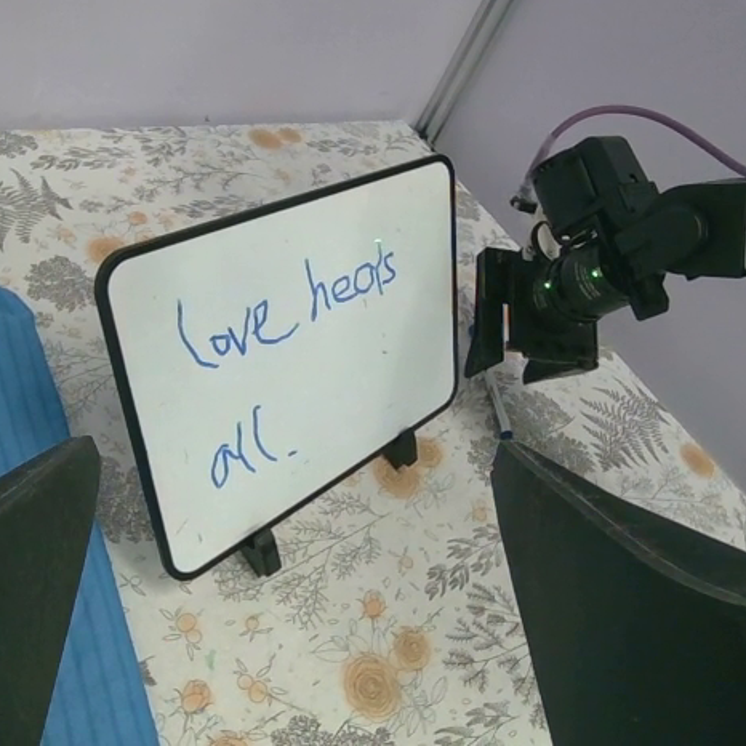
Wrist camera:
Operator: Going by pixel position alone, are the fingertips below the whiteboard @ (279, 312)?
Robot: yes
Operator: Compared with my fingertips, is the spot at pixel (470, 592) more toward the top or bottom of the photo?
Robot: bottom
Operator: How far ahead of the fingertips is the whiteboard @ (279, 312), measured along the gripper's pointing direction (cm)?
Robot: 21.8
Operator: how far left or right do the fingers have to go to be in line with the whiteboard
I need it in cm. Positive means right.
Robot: -1.7
